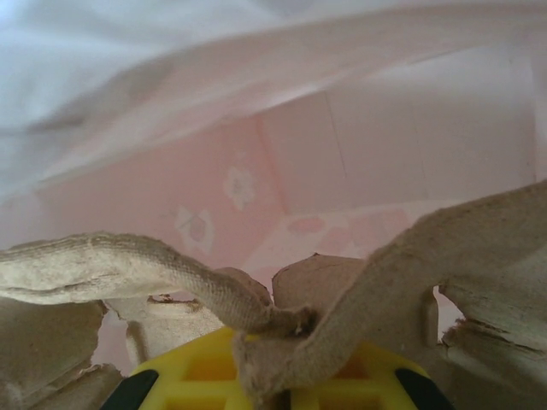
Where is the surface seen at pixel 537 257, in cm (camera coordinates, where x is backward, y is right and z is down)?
(-6.9, 5.5, 1.1)

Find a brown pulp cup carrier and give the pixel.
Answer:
(410,282)

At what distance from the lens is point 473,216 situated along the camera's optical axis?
0.06m

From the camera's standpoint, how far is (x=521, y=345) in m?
0.09

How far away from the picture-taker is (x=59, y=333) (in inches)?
3.73

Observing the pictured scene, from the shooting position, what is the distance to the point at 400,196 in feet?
1.10

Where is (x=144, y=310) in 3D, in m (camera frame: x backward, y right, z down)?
(-0.106, -0.040, 0.033)

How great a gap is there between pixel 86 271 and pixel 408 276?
0.07 metres

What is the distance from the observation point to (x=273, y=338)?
0.218 feet

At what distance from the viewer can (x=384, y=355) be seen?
66 millimetres

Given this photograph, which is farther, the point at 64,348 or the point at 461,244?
the point at 64,348

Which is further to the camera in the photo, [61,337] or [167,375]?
[61,337]

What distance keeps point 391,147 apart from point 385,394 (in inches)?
11.76

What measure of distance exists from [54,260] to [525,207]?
0.309 feet

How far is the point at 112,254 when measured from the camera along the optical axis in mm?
67

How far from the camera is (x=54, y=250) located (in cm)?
6.9

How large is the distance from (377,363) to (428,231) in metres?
0.03

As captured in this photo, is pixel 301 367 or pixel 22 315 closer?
pixel 301 367
